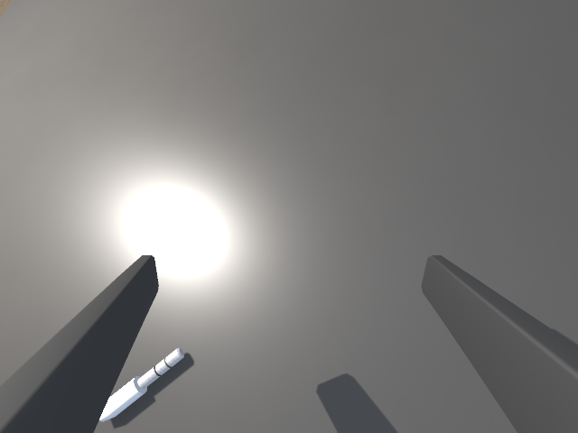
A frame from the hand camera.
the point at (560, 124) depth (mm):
180
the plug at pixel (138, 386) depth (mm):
169
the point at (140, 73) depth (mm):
285
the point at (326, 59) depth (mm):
236
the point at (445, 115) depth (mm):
197
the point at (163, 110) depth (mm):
258
